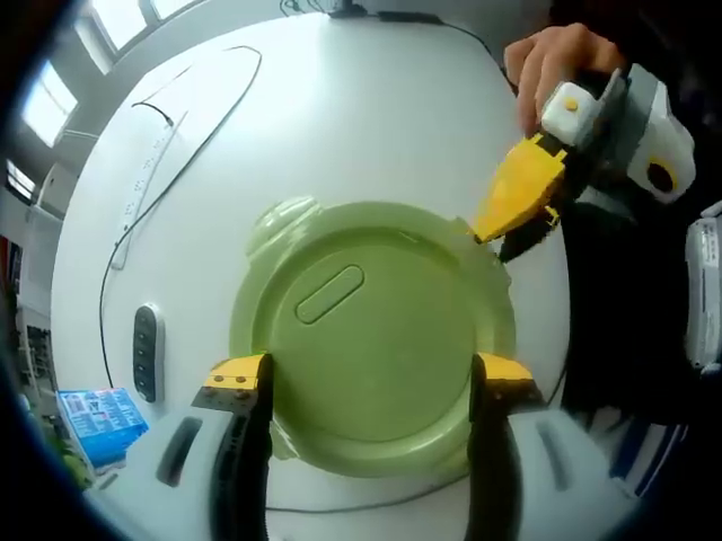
How far does pixel x=413, y=342 lie from the point of view of this shot in centimeters? A rough figure will do. -> 12 cm
What distance is pixel x=261, y=367 from the camera at in centimeters? A rough figure will do. -> 10 cm
From this vantage point, how far off is pixel x=213, y=285 in centimeters? A rough figure will do. -> 20 cm
Let me check the distance from pixel x=289, y=383 to pixel x=261, y=367. [centimeters] A rough figure will do. -> 3 cm
Guess how far pixel x=265, y=328 is from the lens. [centimeters] A rough figure will do. -> 12 cm
distance camera pixel x=289, y=383
[centimeters] A rough figure will do. -> 12 cm
is the camera less than 20 cm away from pixel x=362, y=296
True or false? -> true
